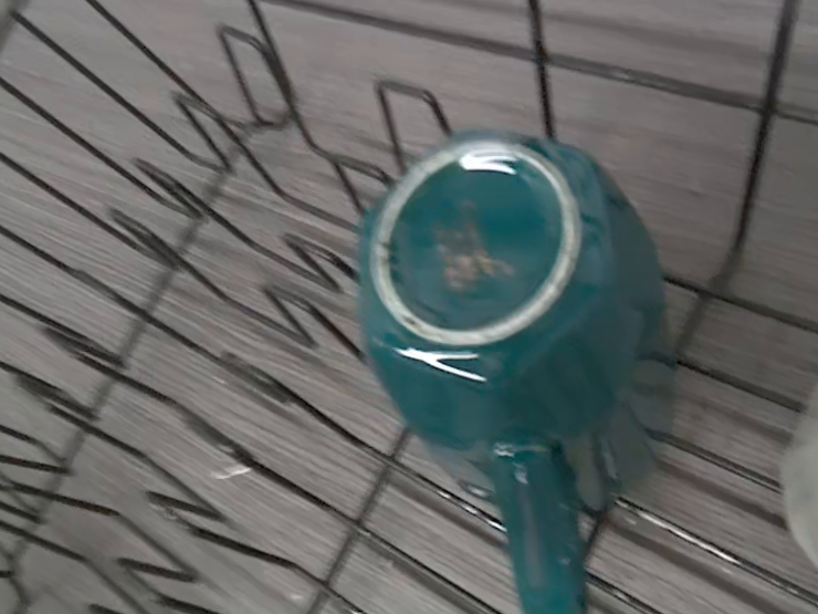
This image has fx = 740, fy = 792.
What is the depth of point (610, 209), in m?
0.16
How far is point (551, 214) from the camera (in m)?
0.16
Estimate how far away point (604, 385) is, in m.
0.17
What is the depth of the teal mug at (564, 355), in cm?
17.2
